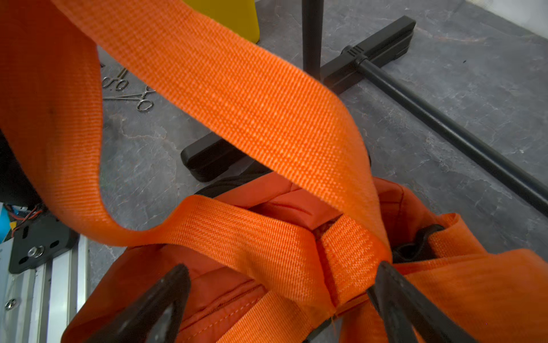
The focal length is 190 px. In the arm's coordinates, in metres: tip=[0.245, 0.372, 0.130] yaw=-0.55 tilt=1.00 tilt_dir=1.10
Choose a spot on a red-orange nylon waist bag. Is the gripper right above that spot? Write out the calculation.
Red-orange nylon waist bag: pixel (294, 244)
Going straight down, the gripper lands at: (282, 277)
Gap right in the picture ≈ 0.008 m
Gap up in the picture ≈ 0.016 m
Picture right, in the arm's axes = (cos(yaw), sin(yaw)) = (cos(-0.55), sin(-0.55)) = (0.853, -0.523)
Picture up, in the arm's axes = (-sin(yaw), cos(yaw)) = (0.523, 0.853)
Move = gap right × picture right + gap up × picture up = 0.008 × (0.853, -0.523) + 0.016 × (0.523, 0.853) = (0.015, 0.009) m
Target = tip + move = (0.245, 0.372) + (0.015, 0.009) = (0.260, 0.381) m
Distance to move = √(0.015² + 0.009²) = 0.017 m
Lined up (within 0.02 m)? 0.017 < 0.02, so yes
